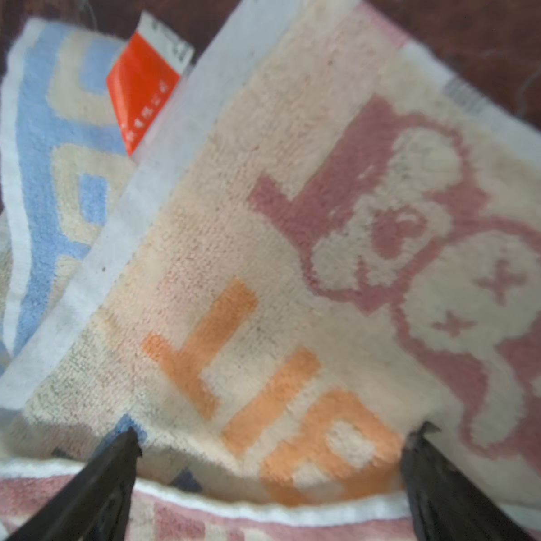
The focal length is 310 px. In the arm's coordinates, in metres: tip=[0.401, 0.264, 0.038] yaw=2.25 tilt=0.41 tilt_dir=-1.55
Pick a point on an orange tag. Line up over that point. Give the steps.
Orange tag: pixel (151, 64)
Where the gripper would land: (265, 436)
Offset right in the image ≈ -0.034 m
Offset up in the image ≈ 0.104 m
Image right, in the arm's axes = (cos(yaw), sin(yaw)) = (cos(2.25), sin(2.25)) = (-0.628, 0.778)
Image up, in the arm's axes = (-sin(yaw), cos(yaw)) = (-0.778, -0.628)
Move = offset right × image right + offset up × image up = -0.034 × (-0.628, 0.778) + 0.104 × (-0.778, -0.628) = (-0.060, -0.092) m
Target = tip + move = (0.401, 0.264) + (-0.060, -0.092) = (0.341, 0.172) m
Distance to move = √((-0.060)² + (-0.092)²) = 0.110 m
Lined up before moving (within 0.02 m)? 0.110 ≥ 0.02, so no
